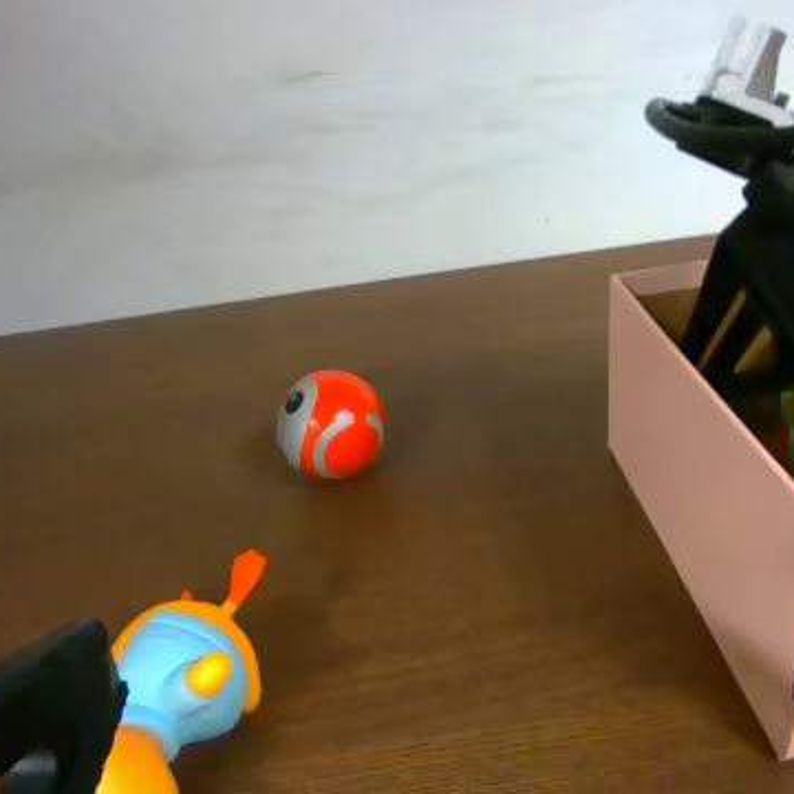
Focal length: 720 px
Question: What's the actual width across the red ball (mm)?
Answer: 55 millimetres.

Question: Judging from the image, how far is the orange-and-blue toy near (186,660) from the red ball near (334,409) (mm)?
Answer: 158 millimetres.

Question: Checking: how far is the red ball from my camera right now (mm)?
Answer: 378 millimetres.

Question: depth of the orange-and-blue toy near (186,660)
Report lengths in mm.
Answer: 248 millimetres.

